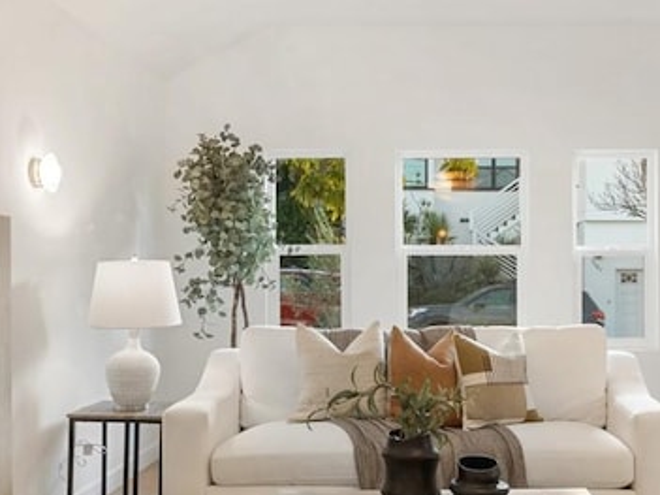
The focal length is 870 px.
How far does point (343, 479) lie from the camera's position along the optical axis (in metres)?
3.63

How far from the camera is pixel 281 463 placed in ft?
12.1

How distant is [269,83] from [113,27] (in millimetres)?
1253

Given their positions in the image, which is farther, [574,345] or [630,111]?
[630,111]

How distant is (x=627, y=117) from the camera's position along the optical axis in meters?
5.55

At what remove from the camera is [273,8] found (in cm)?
535

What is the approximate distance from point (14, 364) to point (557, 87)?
3.66m

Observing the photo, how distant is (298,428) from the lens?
394 cm

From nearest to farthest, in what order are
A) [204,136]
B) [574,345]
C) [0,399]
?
[0,399], [574,345], [204,136]

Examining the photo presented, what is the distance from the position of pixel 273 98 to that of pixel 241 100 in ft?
0.70

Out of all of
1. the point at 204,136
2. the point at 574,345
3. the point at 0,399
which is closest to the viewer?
the point at 0,399

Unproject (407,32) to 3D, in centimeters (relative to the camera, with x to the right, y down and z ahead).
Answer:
(51, -139, 571)

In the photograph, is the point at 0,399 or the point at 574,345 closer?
the point at 0,399

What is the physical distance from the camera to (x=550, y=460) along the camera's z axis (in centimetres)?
356

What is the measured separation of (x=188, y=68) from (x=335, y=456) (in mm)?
3169

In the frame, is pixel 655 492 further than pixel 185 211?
No

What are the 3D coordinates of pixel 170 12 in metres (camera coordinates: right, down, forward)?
(-0.87, -1.29, 4.97)

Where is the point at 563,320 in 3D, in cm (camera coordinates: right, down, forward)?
(152, 48, 559)

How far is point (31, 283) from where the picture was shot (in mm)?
4027

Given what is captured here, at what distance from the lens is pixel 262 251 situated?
5245 mm

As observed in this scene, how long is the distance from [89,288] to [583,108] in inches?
127

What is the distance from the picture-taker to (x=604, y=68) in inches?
220

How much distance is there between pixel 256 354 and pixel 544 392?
1.41 meters
